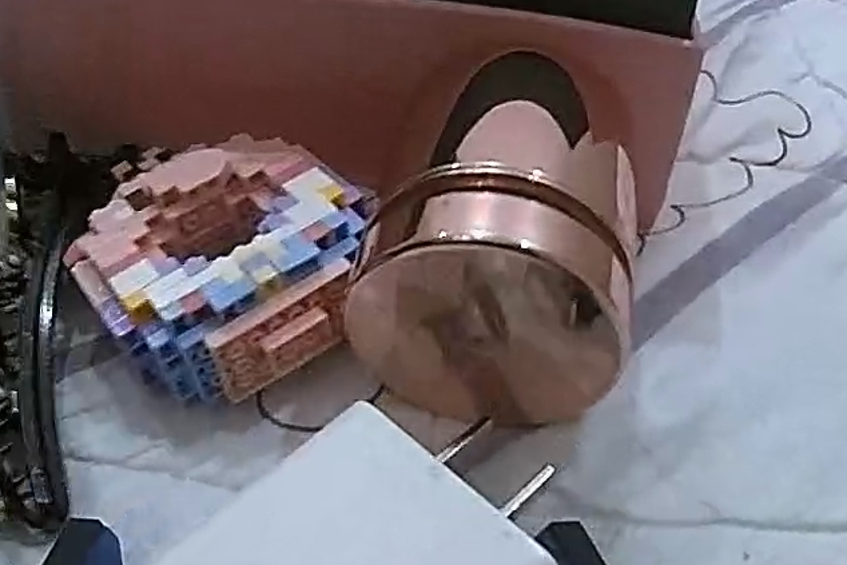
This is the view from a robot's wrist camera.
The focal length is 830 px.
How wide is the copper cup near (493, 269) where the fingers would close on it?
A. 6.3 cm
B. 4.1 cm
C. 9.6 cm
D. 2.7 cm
B. 4.1 cm

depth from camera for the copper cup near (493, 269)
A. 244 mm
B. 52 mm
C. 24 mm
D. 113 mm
D. 113 mm

